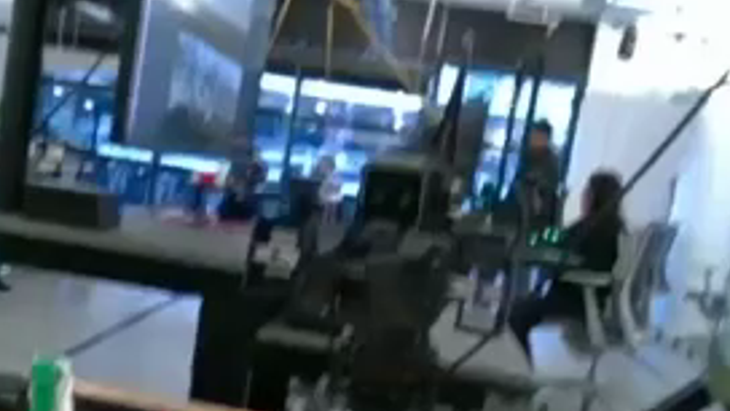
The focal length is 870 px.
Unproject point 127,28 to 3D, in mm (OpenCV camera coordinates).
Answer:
(-288, -213, 1048)

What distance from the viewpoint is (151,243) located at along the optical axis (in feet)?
3.71

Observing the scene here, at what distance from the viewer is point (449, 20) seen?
16.700 feet

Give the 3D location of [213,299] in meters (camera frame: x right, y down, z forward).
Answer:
(-0.200, 0.123, 1.118)

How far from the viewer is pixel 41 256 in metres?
1.13

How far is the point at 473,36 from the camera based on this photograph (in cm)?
512.4

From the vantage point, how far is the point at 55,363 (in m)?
0.39

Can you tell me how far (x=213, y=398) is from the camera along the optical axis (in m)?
1.12

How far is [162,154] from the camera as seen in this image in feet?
3.85

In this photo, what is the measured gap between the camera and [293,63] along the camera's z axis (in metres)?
4.91

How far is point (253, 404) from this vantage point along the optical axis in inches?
44.32

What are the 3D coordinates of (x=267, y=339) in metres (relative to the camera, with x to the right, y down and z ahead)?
(-0.127, 0.172, 1.099)

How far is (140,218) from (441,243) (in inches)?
34.01
